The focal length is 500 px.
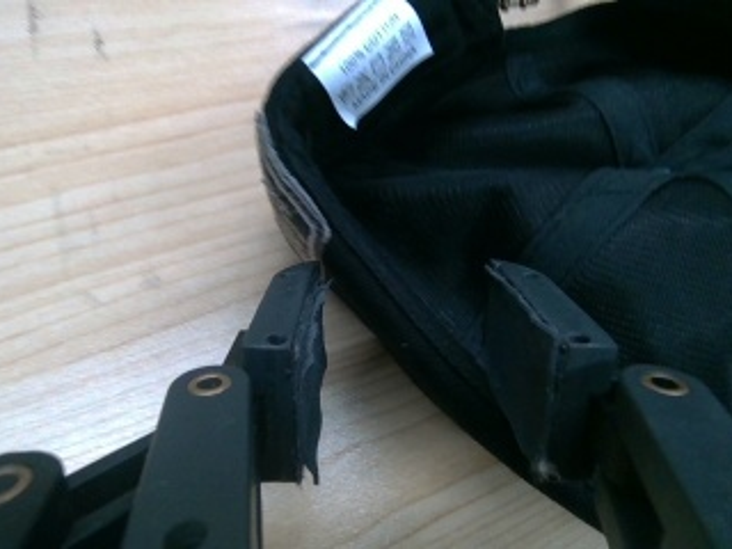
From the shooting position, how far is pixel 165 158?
0.517ft

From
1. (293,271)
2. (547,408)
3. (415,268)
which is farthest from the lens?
(415,268)

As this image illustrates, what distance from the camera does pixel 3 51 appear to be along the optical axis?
0.17 metres

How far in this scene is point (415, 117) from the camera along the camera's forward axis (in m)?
0.14

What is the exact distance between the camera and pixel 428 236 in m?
0.12

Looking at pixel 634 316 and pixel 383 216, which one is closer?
pixel 634 316

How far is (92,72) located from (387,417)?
6.04 inches

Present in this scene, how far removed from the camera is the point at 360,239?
0.10 m

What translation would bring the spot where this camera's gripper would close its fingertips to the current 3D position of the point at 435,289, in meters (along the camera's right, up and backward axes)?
(0.010, 0.004, -0.008)

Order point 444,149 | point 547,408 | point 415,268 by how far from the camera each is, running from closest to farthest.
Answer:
point 547,408 < point 415,268 < point 444,149

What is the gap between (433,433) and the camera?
0.425 ft

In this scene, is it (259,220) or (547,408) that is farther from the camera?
(259,220)

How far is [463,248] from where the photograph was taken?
0.12 meters

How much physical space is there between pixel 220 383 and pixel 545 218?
0.08 metres

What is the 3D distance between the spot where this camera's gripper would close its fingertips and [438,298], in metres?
0.01

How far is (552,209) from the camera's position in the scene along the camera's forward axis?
11.6 cm

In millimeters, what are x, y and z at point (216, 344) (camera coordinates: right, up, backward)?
(-40, -19, -132)

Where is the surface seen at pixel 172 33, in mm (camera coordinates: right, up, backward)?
(-73, 91, -185)

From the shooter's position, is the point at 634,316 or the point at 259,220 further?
the point at 259,220

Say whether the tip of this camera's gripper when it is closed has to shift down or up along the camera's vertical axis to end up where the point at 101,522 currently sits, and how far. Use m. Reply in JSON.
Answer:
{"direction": "down", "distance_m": 0.023}

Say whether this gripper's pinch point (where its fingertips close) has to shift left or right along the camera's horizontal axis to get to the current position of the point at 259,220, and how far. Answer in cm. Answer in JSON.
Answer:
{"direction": "left", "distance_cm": 3.9}

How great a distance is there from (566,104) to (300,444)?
13.1 cm

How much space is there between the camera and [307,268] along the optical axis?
0.324ft

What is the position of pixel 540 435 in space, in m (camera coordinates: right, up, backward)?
(0.027, -0.025, -0.077)

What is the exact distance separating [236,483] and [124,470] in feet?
0.08

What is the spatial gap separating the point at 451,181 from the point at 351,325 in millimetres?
48

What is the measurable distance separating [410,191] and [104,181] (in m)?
0.10
